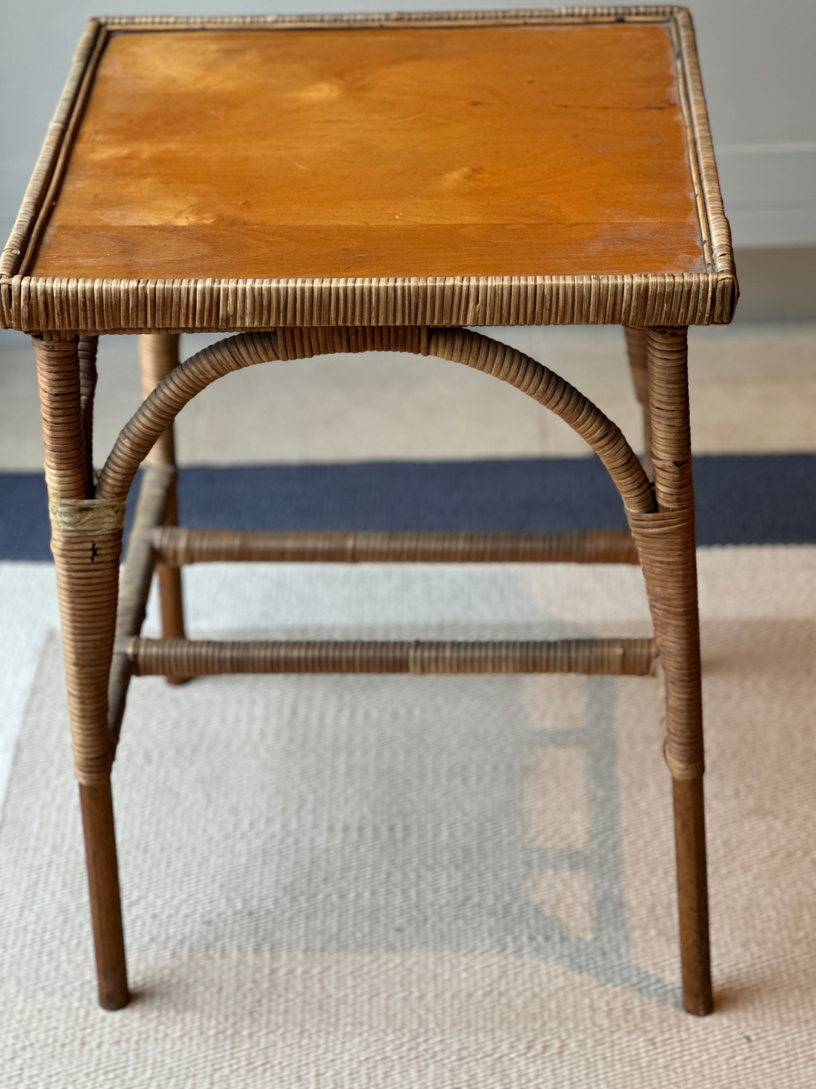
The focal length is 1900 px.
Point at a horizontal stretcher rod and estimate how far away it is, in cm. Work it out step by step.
Position in the image: (388, 656)
Endpoints: (127, 656), (654, 656)
Apparent span = 654 - 127 = 527 px
Real span ≈ 36.7 cm
Distance = focal length * real span / apparent span = 1900 * 36.7 / 527 = 132.3 cm
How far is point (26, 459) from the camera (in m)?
1.890
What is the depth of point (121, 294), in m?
1.055
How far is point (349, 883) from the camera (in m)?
1.379
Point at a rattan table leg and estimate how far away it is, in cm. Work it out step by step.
Position in the image: (679, 645)
Endpoints: (663, 329), (695, 1009)
Apparent span = sqrt((695 - 663)^2 + (1009 - 329)^2) = 681 px
Real span ≈ 42.9 cm
Distance = focal length * real span / apparent span = 1900 * 42.9 / 681 = 119.7 cm
